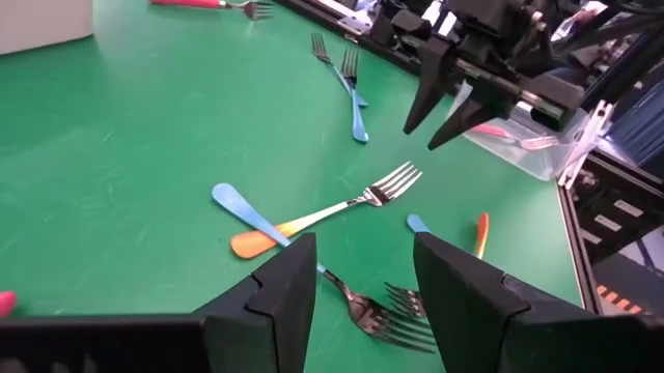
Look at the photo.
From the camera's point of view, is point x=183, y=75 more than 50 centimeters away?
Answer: No
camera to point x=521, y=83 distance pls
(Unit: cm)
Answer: That's 27.3 centimeters.
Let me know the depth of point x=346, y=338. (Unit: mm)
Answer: Roughly 226 millimeters.
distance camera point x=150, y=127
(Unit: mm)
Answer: The camera is 298 millimeters from point x=150, y=127.
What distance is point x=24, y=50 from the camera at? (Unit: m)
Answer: The camera is 0.310 meters from point x=24, y=50.
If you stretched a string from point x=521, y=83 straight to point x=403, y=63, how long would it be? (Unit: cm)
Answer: About 35.7 centimeters apart.
